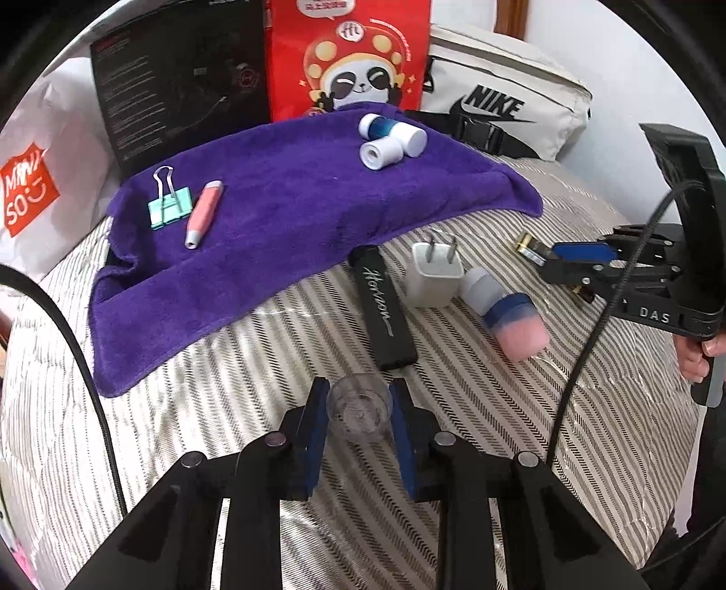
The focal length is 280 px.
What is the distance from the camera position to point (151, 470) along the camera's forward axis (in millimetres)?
106

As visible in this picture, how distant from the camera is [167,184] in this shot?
8.63 inches

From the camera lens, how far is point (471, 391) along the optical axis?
0.143 meters

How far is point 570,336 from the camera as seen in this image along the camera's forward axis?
6.51 inches

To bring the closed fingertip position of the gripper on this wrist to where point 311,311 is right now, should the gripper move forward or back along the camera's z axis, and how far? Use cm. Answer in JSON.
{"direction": "forward", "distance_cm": 3.6}

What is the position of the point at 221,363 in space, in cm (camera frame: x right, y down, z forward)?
(-7.8, 2.9, 14.5)

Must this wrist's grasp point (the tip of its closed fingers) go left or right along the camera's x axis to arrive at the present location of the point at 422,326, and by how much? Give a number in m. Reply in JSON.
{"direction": "right", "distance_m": 0.039}

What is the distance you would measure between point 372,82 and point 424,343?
354 millimetres

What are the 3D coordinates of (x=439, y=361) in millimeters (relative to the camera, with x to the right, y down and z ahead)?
(47, 27, 152)

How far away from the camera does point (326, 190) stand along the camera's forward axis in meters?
0.228

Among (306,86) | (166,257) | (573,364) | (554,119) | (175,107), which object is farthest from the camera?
(554,119)

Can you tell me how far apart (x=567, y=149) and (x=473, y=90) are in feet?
1.072

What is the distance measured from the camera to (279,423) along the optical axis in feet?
0.427

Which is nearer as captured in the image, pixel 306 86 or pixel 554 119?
pixel 306 86

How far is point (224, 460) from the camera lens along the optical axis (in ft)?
0.229

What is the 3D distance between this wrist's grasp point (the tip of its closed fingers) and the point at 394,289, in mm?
64

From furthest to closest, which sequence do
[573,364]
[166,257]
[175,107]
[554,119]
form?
[554,119]
[175,107]
[166,257]
[573,364]

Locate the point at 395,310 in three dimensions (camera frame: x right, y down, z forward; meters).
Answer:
(0.022, -0.002, 0.157)

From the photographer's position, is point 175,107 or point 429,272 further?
point 175,107

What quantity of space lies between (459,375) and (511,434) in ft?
0.156

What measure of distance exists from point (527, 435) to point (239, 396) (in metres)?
0.165

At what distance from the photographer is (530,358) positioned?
0.155 m

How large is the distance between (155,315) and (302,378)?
3.69 inches

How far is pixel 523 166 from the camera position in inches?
12.74

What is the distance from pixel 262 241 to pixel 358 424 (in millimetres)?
110

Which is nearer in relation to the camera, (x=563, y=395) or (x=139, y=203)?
(x=563, y=395)

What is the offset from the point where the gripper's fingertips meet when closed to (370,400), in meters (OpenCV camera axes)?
(0.007, 0.009, 0.005)
